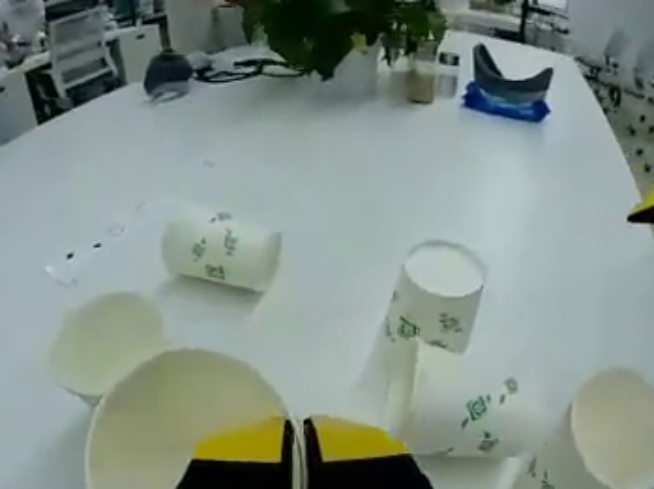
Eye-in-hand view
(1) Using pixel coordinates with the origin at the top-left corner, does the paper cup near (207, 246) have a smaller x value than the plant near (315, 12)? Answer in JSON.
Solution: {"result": "yes"}
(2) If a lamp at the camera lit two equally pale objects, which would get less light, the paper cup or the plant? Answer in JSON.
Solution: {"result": "the plant"}
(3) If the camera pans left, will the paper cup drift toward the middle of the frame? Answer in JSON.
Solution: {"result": "yes"}
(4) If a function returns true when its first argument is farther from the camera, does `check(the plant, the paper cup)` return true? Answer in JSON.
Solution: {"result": "yes"}
